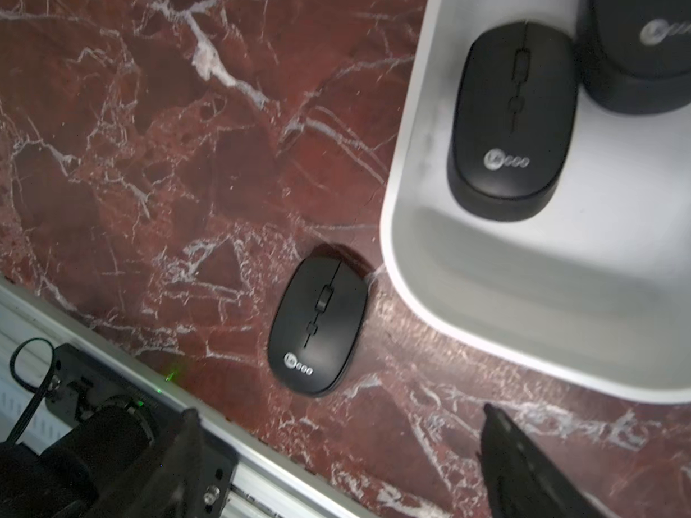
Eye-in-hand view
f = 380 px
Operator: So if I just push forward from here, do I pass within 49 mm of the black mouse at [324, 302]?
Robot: nope
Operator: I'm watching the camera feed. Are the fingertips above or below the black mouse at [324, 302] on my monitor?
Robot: below
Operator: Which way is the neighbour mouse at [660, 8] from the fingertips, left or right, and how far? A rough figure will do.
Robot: 139 mm right
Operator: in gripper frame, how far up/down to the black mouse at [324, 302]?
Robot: 68 mm down
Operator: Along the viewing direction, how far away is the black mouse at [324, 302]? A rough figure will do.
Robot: about 243 mm
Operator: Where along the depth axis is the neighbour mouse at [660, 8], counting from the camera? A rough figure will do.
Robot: about 166 mm
